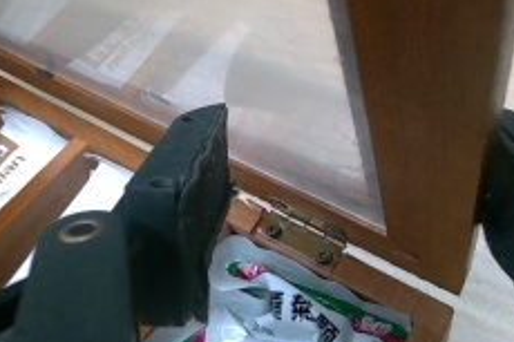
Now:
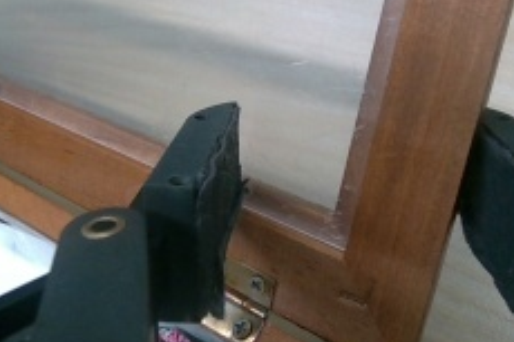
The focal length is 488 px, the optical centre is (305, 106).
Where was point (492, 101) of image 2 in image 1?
hidden
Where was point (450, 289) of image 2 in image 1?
[471, 270]
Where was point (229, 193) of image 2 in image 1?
on the gripper
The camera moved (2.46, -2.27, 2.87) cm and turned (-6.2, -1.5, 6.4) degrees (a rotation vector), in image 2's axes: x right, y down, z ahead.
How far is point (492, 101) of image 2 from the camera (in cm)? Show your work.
In image 1: hidden, so can't triangulate
Depth by eye: about 17.4 cm
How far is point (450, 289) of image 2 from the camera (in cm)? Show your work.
In image 1: (471, 270)
Lens distortion: small
Corrected for the turn = (471, 270) rotated by (6.2, 1.5, -6.4) degrees = (495, 195)
Parallax in y = 195 - 289 = -94 px
Pixels from centre = 195 - 106 = 89 px
Depth = (focal length * move down - pixels from centre * move ahead) / parallax = (488 * (-2.27) - 89 * 2.87) / (-94) = (-1107.76 - 255.43) / (-94) = -1363.19 / (-94) = 14.5 cm
